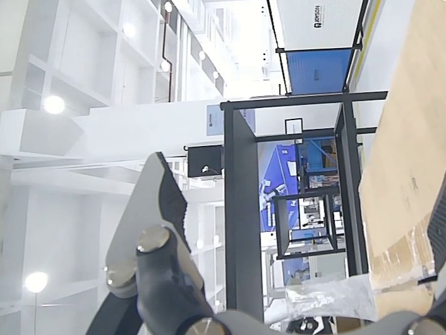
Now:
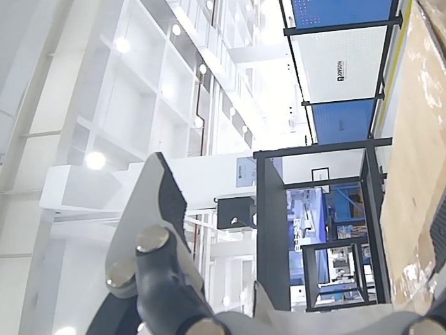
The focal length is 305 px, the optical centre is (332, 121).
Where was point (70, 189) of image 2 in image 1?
[28, 135]
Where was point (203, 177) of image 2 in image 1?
[172, 125]
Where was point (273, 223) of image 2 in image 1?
[243, 175]
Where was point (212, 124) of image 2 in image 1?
[180, 68]
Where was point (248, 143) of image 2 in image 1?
[219, 90]
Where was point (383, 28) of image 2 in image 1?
out of view
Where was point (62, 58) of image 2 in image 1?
out of view
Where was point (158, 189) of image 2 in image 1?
on the gripper
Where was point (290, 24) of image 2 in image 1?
out of view
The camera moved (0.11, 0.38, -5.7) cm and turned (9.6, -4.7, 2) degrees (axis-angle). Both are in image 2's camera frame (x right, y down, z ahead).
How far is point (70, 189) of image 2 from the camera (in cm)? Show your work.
Same point in image 1: (28, 135)
Lens distortion: too large to triangulate
Depth ≈ 266.7 cm
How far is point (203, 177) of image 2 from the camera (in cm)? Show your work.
Same point in image 1: (172, 125)
Lens distortion: small
Without the rotation = (172, 125) rotated by (-9.6, 4.7, -2) degrees = (201, 181)
Parallax in y = 181 − 177 = 4 px, too small to triangulate
Depth ≈ 371.6 cm
